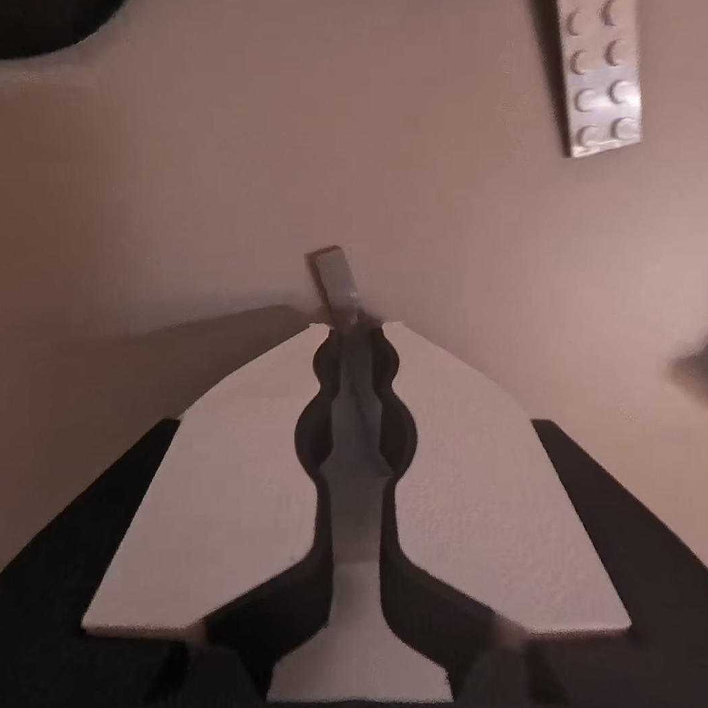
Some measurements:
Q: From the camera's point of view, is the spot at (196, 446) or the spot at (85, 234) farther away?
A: the spot at (85, 234)
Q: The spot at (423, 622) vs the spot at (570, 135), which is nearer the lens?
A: the spot at (423, 622)
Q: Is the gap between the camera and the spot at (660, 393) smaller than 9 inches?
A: yes
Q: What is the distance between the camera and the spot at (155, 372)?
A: about 6.1 inches
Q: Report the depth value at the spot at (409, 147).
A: about 5.5 inches
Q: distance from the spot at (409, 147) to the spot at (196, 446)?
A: about 3.6 inches
